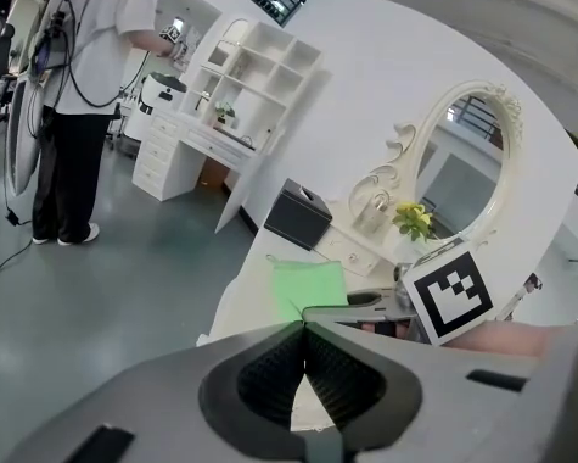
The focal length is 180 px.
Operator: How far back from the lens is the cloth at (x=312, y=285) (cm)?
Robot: 22.2
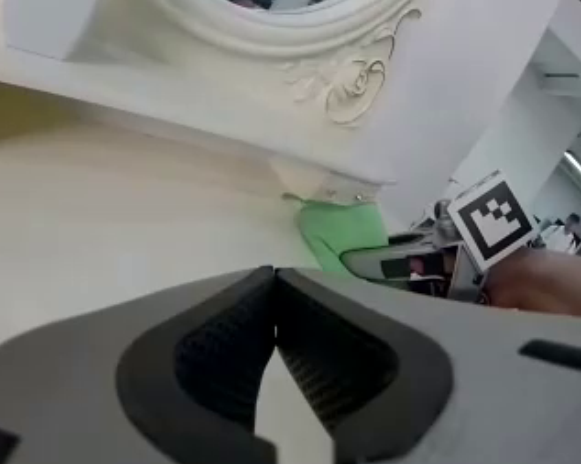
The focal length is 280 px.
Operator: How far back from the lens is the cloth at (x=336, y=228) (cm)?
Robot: 33.1
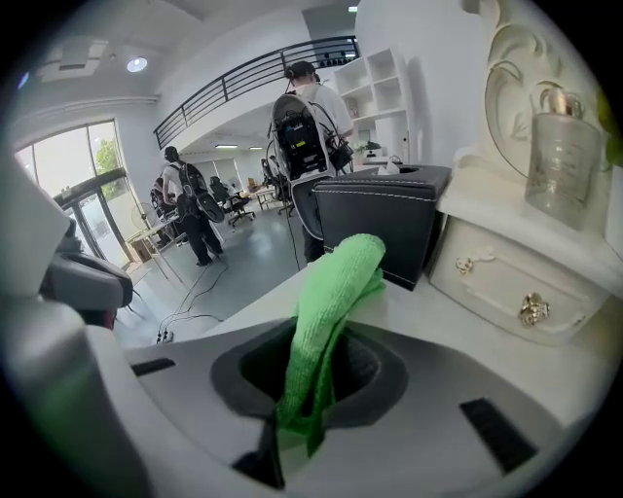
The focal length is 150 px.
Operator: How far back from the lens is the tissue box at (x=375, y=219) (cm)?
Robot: 12.1
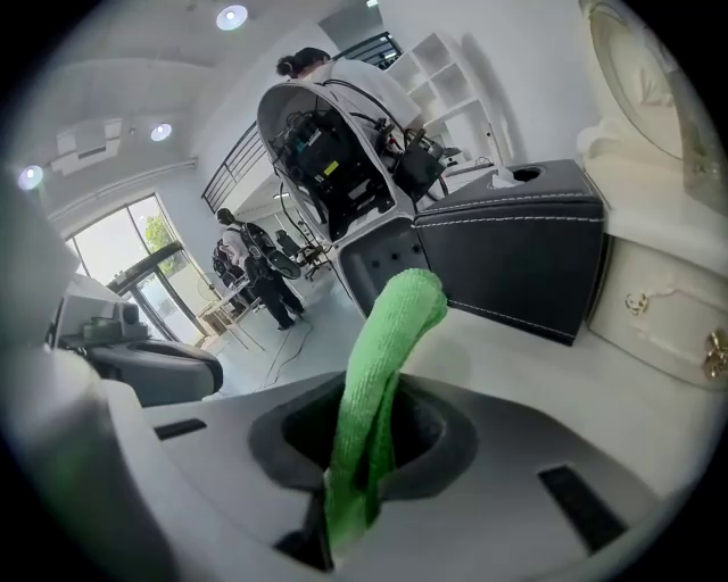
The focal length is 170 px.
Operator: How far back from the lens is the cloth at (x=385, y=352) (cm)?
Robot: 7.1
